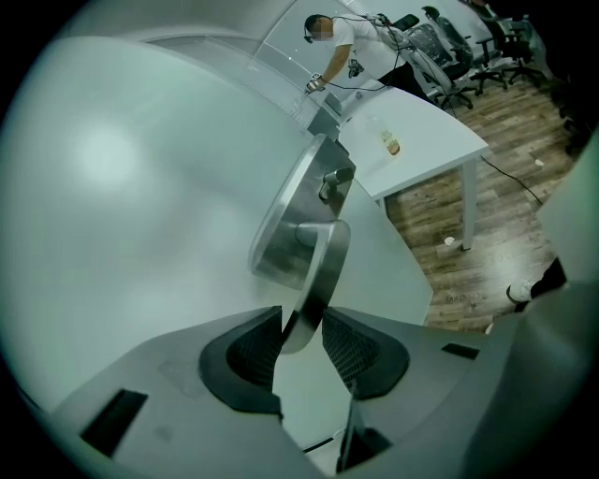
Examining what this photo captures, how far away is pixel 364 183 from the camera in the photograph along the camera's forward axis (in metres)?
0.480

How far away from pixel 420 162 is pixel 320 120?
83.2cm

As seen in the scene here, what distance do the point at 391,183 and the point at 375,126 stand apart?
0.201 metres

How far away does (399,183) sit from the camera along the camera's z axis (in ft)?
1.178

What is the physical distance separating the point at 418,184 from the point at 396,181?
104.7 cm

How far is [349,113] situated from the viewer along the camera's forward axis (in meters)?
1.057

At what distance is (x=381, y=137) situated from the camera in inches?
14.81

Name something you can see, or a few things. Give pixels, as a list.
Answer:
- glass door [141, 186]
- lever handle [328, 255]

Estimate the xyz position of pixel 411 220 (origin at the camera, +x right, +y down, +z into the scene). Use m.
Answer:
(0.877, -0.153, 0.970)

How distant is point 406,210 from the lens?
103.6 cm

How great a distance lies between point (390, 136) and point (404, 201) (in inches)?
37.12

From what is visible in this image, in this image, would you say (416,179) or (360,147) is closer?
(416,179)

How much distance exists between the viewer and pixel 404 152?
37.0 cm

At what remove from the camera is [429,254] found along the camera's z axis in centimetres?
76.2

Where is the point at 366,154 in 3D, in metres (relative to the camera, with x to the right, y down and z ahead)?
(0.290, -0.384, 0.554)

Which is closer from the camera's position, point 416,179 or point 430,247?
point 416,179

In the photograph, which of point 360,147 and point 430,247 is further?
point 430,247

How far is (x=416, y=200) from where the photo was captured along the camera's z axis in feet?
3.231
